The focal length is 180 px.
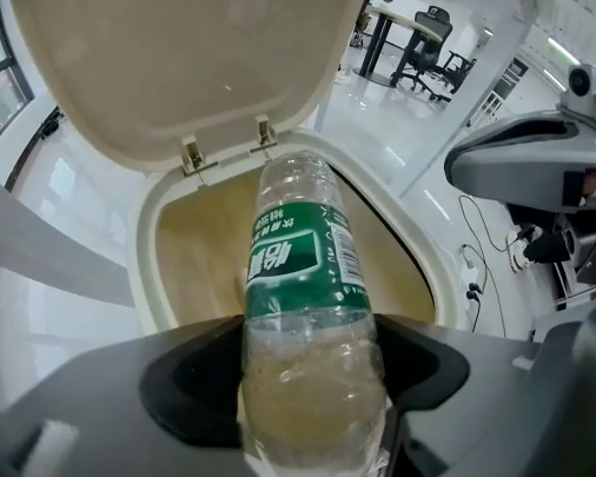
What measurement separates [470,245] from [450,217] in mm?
166

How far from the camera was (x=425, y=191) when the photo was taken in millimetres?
714

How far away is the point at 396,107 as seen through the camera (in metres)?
1.146

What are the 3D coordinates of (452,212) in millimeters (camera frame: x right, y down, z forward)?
(755, -122, 686)

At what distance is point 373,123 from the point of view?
0.946 meters

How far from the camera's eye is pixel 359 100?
1078 millimetres

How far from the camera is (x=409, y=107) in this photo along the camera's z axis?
3.987ft

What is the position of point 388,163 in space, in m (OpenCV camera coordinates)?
(0.450, -0.378, 0.782)

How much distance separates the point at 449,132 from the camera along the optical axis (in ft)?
0.918

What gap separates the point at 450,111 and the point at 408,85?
98.04 inches

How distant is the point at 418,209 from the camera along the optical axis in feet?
2.153

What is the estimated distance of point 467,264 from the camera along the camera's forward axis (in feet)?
1.870

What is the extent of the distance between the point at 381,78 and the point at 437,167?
1606 mm

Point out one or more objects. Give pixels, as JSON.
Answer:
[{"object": "clear plastic bottle", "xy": [298, 252]}, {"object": "cream trash bin", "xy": [157, 252]}]
